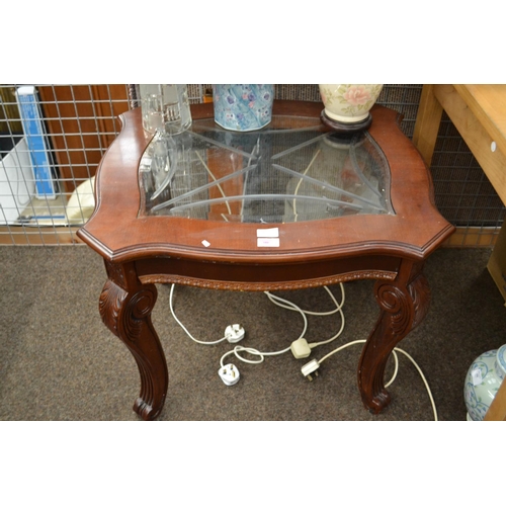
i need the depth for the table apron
Roughly 5.0 feet
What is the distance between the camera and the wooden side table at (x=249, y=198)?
Roughly 5.3 feet
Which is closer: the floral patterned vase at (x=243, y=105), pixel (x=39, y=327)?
The floral patterned vase at (x=243, y=105)
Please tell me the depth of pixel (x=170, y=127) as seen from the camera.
Roughly 5.8 feet
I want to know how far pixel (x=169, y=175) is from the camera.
Roughly 5.4 feet
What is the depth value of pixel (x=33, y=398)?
Roughly 6.1 feet
